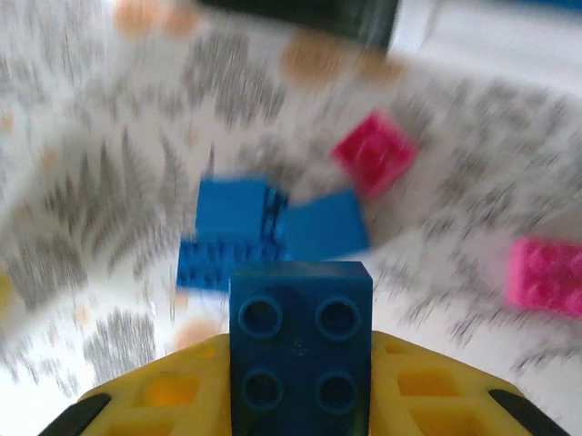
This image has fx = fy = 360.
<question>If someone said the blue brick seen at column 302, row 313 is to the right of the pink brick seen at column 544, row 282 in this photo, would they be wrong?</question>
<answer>yes</answer>
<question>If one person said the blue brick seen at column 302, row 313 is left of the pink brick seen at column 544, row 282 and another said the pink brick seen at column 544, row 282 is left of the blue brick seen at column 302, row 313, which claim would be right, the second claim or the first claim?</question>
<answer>the first claim</answer>
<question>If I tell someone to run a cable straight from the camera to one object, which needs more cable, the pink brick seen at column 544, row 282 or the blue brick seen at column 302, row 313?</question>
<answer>the pink brick</answer>
